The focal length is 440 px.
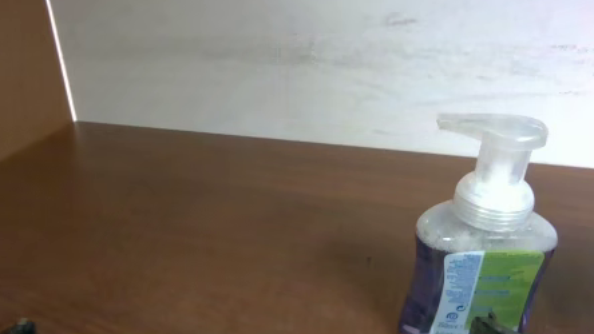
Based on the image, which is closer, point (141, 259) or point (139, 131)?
point (141, 259)

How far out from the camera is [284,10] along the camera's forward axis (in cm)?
58.7

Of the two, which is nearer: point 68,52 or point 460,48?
point 460,48

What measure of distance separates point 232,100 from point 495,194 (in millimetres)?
473

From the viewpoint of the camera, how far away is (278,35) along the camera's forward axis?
1.979 ft

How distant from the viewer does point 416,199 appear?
507 millimetres

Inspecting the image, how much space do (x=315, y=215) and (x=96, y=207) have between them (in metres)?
0.251

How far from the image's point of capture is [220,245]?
422mm

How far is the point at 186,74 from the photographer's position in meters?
0.661

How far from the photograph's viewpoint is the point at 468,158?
60.9 cm

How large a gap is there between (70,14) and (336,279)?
59.3 centimetres

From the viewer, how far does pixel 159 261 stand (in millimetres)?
396

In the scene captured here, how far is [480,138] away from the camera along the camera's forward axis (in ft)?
0.817

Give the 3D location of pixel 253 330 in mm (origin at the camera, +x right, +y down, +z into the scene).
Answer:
(-33, 125, 323)

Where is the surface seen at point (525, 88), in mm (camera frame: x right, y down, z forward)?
(277, -95, 561)

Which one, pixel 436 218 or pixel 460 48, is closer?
pixel 436 218

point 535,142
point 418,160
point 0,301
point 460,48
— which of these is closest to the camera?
point 535,142

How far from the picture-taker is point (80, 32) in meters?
0.674

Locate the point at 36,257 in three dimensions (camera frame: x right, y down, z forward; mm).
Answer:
(-254, 88, 398)

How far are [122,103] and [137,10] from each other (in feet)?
0.516

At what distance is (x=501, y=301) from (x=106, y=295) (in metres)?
0.300

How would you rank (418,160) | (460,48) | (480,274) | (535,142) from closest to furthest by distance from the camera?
(535,142), (480,274), (460,48), (418,160)

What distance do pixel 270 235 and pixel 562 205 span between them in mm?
323
